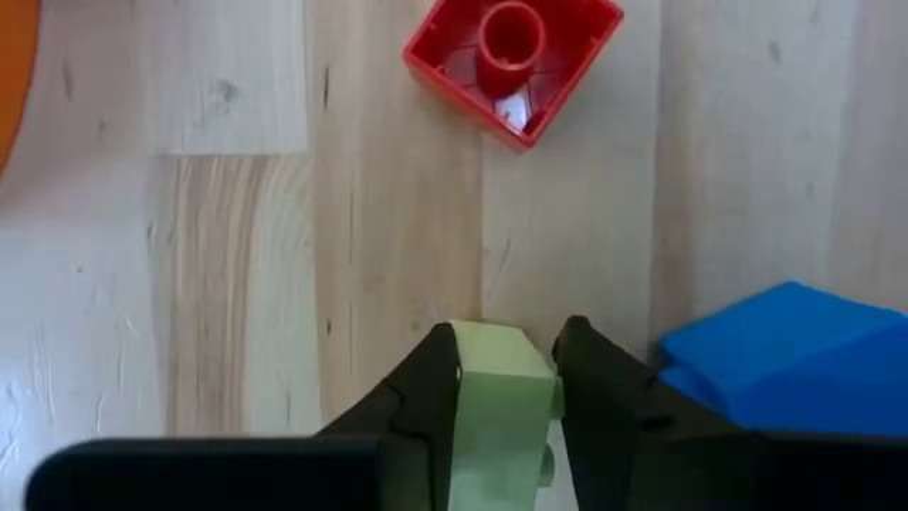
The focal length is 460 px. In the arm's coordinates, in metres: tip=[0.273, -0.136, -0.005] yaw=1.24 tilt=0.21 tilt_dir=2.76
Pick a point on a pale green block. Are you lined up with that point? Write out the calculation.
Pale green block: pixel (500, 405)
Going straight down, the gripper lands at: (500, 339)
Gap right in the picture ≈ -0.002 m
Gap up in the picture ≈ -0.006 m
Picture right, in the arm's axes = (cos(yaw), sin(yaw)) = (cos(1.24), sin(1.24)) = (0.325, 0.946)
Picture up, in the arm's axes = (-sin(yaw), cos(yaw)) = (-0.946, 0.325)
Move = gap right × picture right + gap up × picture up = -0.002 × (0.325, 0.946) + (-0.006) × (-0.946, 0.325) = (0.005, -0.004) m
Target = tip + move = (0.273, -0.136) + (0.005, -0.004) = (0.278, -0.140) m
Distance to move = √(0.005² + (-0.004)²) = 0.006 m
Lined up (within 0.02 m)? 0.006 < 0.02, so yes
